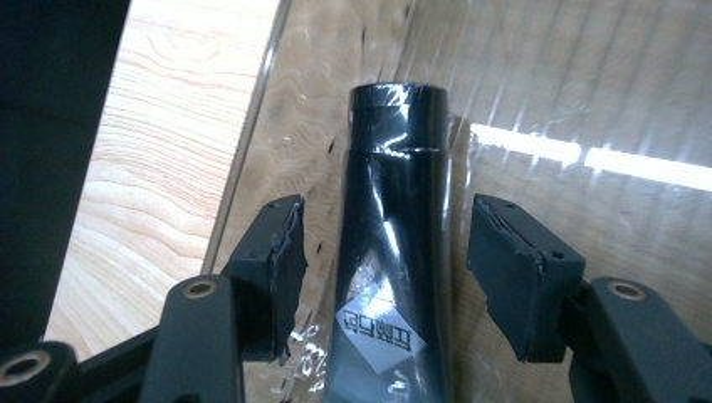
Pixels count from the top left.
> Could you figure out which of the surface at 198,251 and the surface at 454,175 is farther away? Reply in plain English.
The surface at 198,251, I'd say.
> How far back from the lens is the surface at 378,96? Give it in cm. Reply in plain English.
That's 12.4 centimetres.
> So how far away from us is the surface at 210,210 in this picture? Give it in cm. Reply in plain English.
Looks like 21.7 centimetres.
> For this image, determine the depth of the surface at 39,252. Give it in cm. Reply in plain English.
It's 87.3 centimetres away.
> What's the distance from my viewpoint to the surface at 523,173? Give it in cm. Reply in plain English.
Estimated at 13.8 centimetres.
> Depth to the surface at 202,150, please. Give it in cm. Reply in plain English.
I'd estimate 22.3 centimetres.
